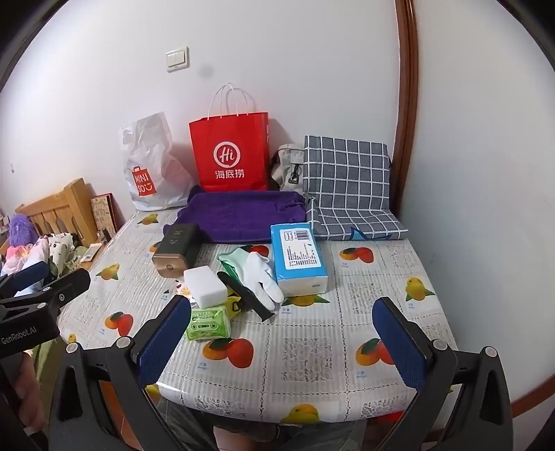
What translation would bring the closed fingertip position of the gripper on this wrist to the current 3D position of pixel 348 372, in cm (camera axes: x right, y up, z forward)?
(10.1, -17.2, 13.9)

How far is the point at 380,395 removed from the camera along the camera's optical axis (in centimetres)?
22.8

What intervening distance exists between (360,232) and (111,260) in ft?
2.23

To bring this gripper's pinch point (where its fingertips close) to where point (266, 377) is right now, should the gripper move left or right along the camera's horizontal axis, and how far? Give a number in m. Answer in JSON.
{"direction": "left", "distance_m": 0.024}

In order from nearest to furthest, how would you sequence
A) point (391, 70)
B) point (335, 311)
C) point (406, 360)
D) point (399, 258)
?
point (406, 360) → point (335, 311) → point (399, 258) → point (391, 70)

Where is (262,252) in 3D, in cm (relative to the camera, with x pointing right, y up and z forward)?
(-4.6, -3.7, 49.2)

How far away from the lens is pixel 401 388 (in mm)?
230

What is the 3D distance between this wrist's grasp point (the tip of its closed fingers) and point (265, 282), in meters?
0.24

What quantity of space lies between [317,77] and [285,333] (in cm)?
73.3

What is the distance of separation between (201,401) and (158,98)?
893 mm

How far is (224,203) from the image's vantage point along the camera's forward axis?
65.5cm

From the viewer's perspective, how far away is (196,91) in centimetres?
57.4

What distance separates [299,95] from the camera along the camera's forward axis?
1.971 feet

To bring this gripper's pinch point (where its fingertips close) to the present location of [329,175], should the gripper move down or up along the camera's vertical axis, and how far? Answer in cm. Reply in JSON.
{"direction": "up", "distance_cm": 20.9}

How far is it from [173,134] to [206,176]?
239 mm

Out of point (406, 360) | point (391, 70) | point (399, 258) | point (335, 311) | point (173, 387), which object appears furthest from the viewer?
point (391, 70)

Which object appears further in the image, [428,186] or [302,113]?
[302,113]

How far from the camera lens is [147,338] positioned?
0.06 meters

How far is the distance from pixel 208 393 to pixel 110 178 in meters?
1.00

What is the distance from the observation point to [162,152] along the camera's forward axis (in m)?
0.53

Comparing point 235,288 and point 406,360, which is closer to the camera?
point 406,360

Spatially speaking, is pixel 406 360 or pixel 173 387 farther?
pixel 173 387

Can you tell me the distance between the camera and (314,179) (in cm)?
57.9

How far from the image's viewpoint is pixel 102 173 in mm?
719

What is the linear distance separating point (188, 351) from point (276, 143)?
2.209 feet

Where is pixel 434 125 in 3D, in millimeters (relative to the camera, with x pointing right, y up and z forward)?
(477, 346, 477)

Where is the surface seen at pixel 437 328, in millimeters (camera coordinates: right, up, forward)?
(299, -178, 302)
